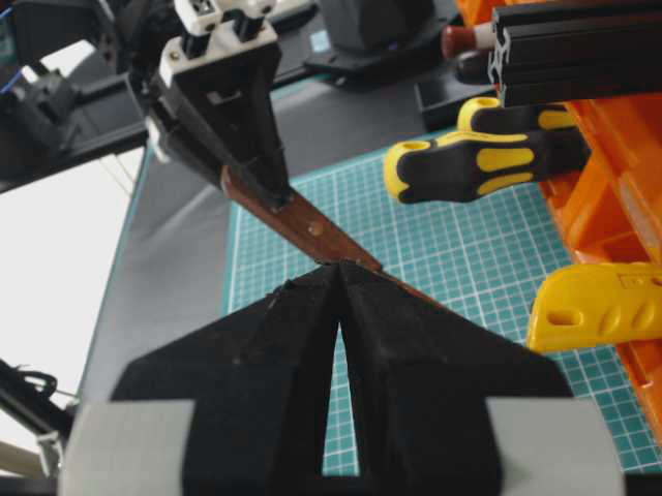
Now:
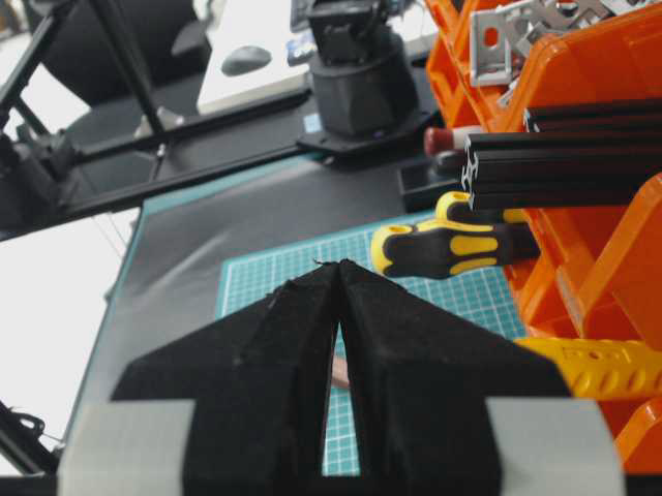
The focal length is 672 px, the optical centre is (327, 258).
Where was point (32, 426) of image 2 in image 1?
[42, 383]
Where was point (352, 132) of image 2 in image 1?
[363, 47]
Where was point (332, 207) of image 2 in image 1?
[346, 131]
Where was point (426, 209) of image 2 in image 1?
[448, 126]
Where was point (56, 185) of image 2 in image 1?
[56, 129]
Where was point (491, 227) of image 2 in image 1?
[525, 136]
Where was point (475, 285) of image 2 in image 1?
[506, 206]
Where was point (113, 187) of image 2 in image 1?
[115, 127]
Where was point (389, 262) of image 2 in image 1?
[405, 186]
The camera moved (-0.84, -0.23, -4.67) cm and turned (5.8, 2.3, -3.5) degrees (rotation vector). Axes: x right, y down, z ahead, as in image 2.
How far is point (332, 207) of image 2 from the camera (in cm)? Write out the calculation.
In image 1: (346, 131)
Lens distortion: small
Without the rotation = (346, 131) rotated by (-5.8, -2.3, 3.5) degrees = (324, 201)
Shift in x = 324 - 332 = -8 px, too small to triangulate
Depth by eye: about 71.0 cm
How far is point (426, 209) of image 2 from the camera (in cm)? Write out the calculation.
In image 1: (448, 126)
Lens distortion: small
Without the rotation = (448, 126) rotated by (-5.8, -2.3, 3.5) degrees = (424, 203)
Shift in y = 203 - 209 = -6 px, too small to triangulate
Depth by eye: about 65.8 cm
